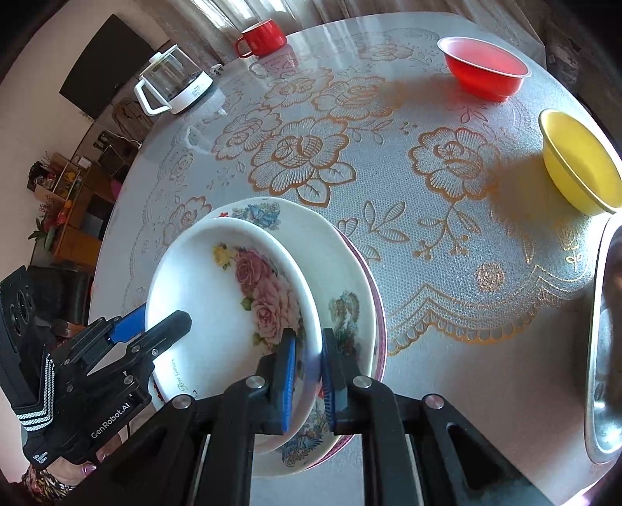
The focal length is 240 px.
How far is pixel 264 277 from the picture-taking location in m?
0.14

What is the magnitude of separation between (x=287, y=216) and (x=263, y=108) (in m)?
0.24

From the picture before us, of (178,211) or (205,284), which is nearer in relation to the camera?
(205,284)

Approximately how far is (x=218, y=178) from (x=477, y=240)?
277 millimetres

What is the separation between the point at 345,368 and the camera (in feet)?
0.30

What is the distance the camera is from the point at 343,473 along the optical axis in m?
0.12

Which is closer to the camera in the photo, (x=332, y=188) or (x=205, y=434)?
(x=205, y=434)

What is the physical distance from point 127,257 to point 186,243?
10.00 inches

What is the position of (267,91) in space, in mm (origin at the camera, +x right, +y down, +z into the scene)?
(-60, -290, 301)

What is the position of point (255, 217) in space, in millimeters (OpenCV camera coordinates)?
(-36, -40, 169)

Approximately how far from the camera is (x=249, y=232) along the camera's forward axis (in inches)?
5.24

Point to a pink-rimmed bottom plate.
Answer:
(379, 311)

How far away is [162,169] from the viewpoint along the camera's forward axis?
1.169 ft

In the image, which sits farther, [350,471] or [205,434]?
[350,471]

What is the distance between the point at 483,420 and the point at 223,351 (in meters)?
0.19

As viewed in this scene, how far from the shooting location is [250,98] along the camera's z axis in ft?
1.03

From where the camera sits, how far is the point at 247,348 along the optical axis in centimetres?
15.8

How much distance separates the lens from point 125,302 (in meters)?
0.28
